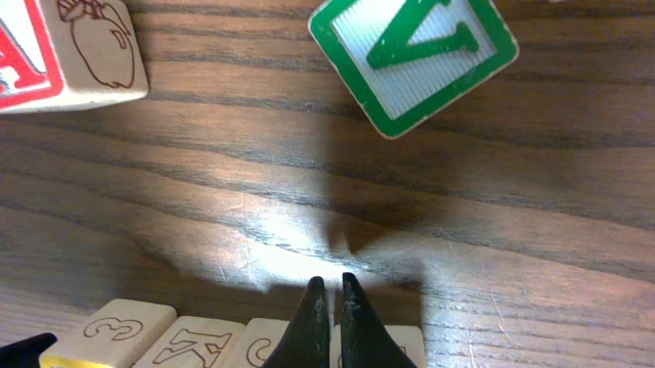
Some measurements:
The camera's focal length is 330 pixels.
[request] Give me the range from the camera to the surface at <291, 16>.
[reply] 9.4 cm
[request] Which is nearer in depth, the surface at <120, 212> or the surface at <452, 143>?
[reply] The surface at <452, 143>
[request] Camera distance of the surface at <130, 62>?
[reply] 10.0 cm
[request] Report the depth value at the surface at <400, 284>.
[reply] 10.8 cm
